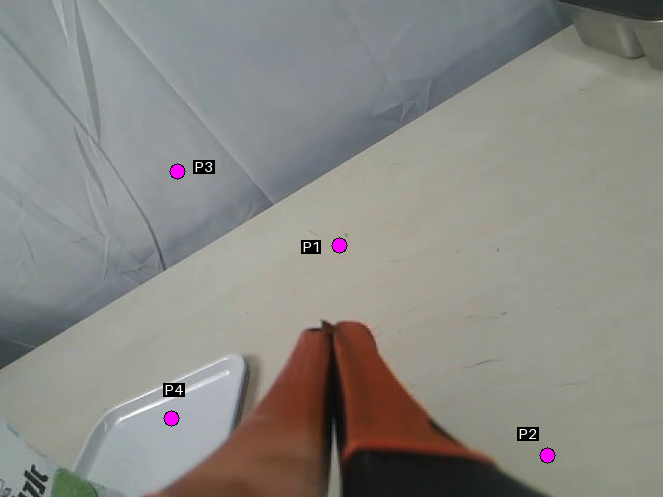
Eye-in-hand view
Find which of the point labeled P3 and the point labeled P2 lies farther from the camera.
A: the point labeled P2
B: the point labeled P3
B
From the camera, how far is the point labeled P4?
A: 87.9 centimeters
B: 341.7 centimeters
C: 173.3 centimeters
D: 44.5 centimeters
D
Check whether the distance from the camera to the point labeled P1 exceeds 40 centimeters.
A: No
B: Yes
B
